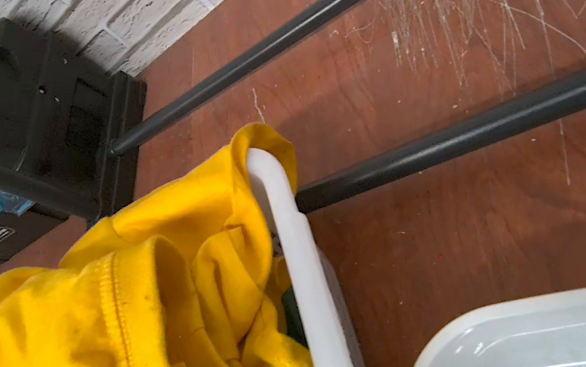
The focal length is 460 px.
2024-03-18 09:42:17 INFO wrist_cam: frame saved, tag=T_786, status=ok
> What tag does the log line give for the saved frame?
T_786
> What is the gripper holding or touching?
No gripper can be made out in the photo, so nothing can be seen being held by one.
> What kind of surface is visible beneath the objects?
A reddish-brown wood-look surface
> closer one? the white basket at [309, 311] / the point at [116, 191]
white basket at [309, 311]
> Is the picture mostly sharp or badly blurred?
Mostly sharp
